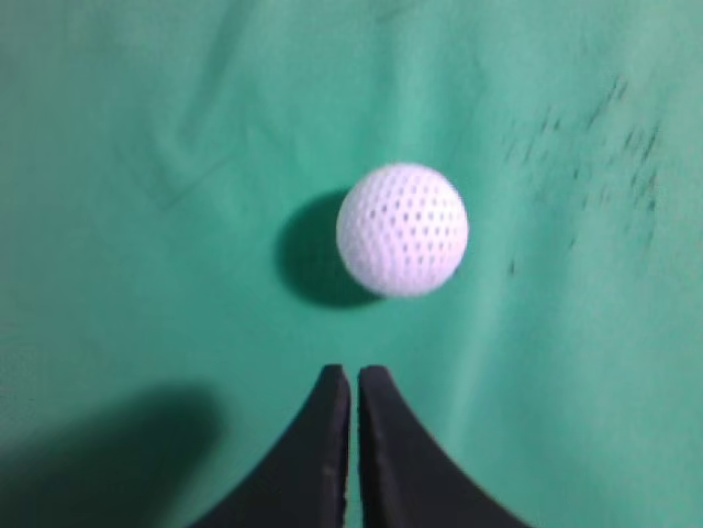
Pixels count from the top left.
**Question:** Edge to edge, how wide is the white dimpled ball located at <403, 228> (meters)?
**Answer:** Around 0.040 m

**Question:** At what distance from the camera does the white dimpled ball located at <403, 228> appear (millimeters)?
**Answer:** Around 149 mm

